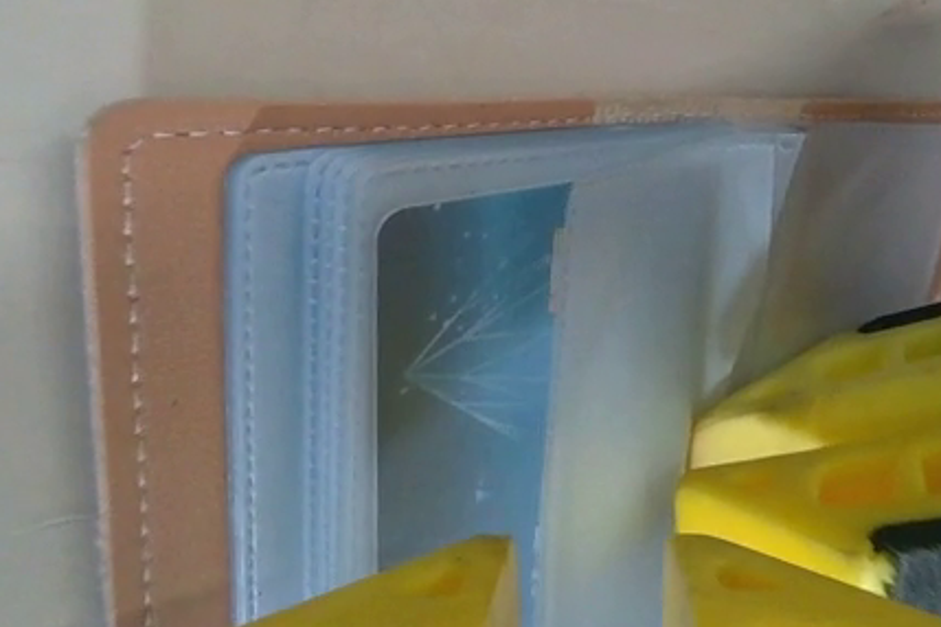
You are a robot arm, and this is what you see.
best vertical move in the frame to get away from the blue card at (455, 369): down
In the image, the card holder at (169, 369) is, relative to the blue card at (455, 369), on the left.
